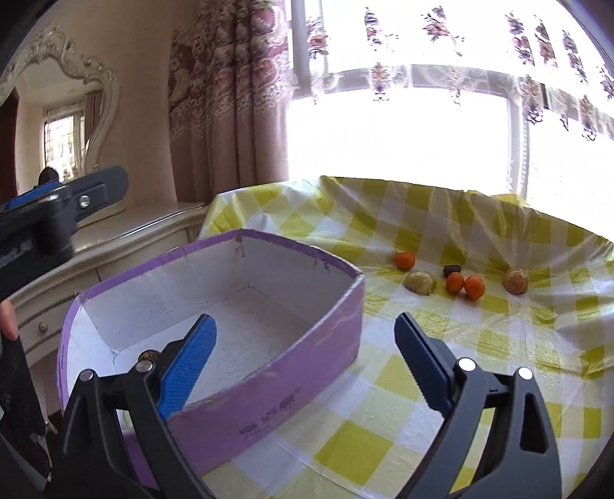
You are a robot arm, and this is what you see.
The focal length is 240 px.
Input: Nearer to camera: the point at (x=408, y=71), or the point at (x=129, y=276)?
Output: point at (x=129, y=276)
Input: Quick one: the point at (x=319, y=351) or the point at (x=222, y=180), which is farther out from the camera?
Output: point at (x=222, y=180)
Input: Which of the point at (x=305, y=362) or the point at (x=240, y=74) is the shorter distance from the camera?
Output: point at (x=305, y=362)
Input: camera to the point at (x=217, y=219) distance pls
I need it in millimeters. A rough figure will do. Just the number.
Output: 378
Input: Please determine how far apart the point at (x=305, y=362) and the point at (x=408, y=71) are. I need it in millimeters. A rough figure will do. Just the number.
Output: 657
